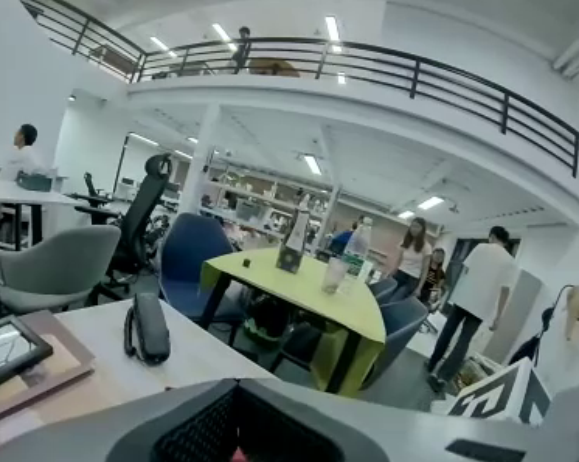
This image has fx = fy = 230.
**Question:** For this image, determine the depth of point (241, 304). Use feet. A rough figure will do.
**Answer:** 6

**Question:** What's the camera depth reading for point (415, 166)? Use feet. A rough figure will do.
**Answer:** 13

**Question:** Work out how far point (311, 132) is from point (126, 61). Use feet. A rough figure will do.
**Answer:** 13

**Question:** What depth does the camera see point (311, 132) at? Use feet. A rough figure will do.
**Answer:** 13

